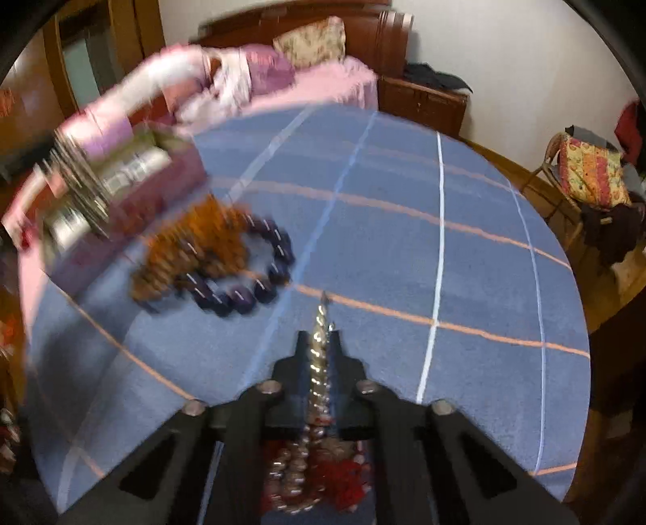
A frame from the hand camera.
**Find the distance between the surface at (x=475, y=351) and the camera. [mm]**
122 millimetres

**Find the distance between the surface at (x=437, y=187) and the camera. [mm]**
202 millimetres

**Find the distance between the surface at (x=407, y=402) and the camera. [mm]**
69 millimetres

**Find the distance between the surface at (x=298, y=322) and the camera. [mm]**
144 millimetres

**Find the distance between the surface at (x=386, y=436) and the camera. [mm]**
55 millimetres

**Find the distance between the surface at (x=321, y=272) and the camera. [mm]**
162 millimetres

